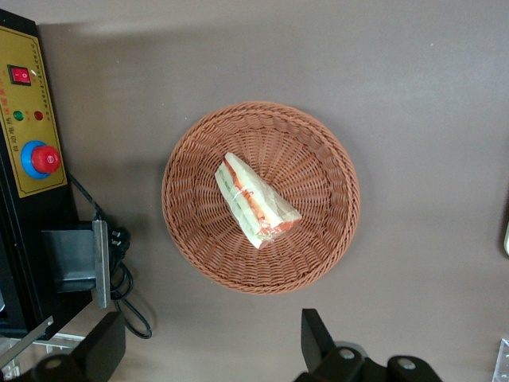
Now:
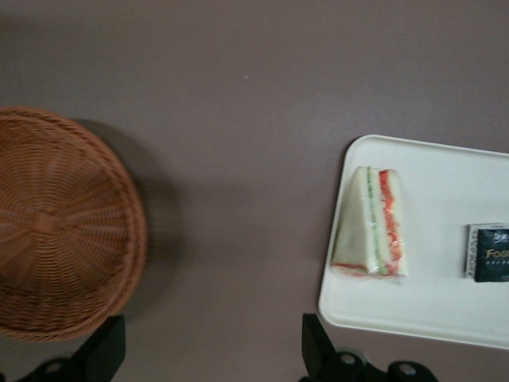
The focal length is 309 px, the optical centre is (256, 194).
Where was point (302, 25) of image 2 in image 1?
out of view
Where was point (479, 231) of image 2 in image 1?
out of view
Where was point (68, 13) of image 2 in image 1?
[264, 14]
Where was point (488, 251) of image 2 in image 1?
out of view
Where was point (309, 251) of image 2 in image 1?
[496, 198]
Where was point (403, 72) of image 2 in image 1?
out of view
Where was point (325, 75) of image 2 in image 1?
out of view
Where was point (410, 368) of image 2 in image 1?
on the gripper
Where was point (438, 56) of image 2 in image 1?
out of view
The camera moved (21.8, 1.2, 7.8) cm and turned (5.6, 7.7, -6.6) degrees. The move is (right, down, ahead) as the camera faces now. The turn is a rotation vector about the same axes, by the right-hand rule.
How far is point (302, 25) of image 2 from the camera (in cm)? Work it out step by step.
In image 1: out of view, so can't triangulate
Depth ≈ 39.1 cm
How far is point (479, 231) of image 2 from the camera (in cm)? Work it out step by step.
In image 1: out of view, so can't triangulate
Depth ≈ 39.3 cm
